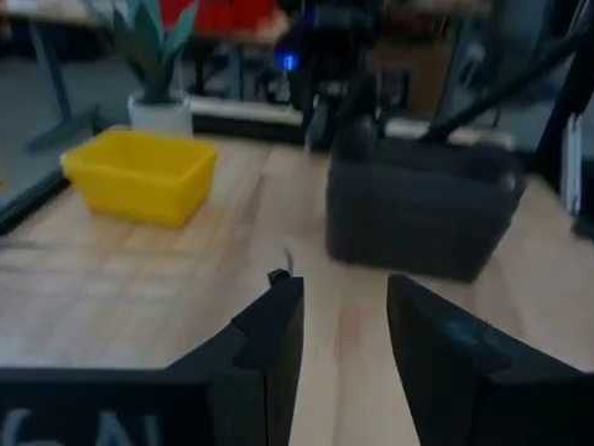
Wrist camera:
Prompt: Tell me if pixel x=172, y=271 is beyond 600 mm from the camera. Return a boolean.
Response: false

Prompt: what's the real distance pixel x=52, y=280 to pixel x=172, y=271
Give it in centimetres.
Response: 11.6 cm

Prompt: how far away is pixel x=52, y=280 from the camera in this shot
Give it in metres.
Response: 0.414 m

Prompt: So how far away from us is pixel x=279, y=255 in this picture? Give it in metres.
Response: 0.469 m

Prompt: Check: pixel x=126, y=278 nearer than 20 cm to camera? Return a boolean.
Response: false

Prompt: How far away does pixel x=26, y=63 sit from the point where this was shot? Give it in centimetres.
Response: 400.8 cm

